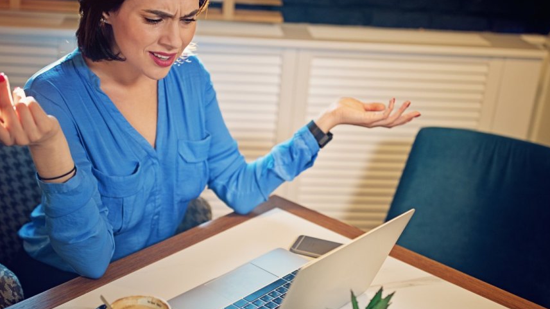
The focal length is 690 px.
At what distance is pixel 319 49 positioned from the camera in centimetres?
226

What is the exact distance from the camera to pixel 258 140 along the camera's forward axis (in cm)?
236

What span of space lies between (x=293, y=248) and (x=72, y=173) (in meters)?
0.48

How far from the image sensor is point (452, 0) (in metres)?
2.51

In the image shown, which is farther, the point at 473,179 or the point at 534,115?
the point at 534,115

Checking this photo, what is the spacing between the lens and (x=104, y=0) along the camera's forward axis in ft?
4.63

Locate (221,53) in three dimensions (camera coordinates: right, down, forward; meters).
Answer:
(-0.17, -0.33, 2.23)

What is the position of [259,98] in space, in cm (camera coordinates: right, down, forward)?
(-5, -19, 230)

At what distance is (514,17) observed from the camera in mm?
2544

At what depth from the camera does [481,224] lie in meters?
1.82

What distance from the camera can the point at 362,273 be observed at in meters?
1.26

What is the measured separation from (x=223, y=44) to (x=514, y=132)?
1089 mm

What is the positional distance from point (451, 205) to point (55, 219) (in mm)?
1058

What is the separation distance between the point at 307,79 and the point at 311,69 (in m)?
0.03

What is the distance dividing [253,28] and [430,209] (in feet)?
2.90

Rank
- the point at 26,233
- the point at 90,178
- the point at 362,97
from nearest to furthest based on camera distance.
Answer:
the point at 90,178 → the point at 26,233 → the point at 362,97

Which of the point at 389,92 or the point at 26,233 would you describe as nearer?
the point at 26,233

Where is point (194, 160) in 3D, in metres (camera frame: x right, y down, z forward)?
(-0.19, 0.02, 1.63)

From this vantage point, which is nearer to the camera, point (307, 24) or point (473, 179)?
point (473, 179)

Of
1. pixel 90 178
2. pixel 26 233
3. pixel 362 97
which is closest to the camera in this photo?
pixel 90 178

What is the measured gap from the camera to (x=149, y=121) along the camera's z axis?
158 cm

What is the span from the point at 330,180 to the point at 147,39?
117 centimetres

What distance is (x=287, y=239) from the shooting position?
150cm
